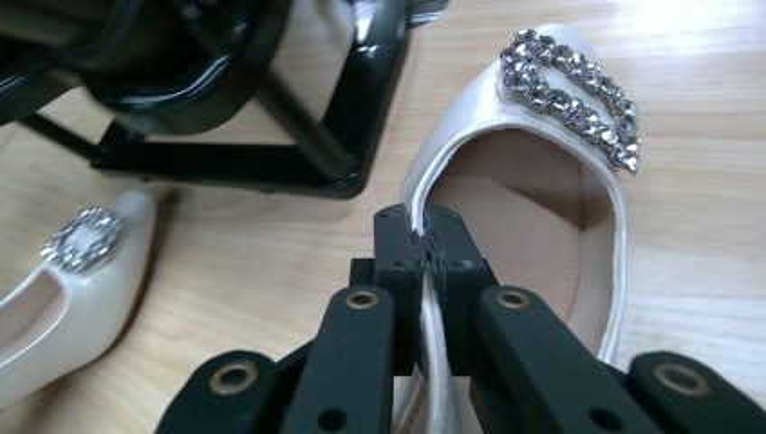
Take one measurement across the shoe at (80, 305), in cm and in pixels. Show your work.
True size ≈ 7.0 cm
Opposite edges: (34, 270), (119, 335)
Apparent size = √((119 - 34)² + (335 - 270)²) = 107 px
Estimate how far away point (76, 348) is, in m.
0.228
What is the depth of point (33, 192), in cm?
37.9
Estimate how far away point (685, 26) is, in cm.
19.2
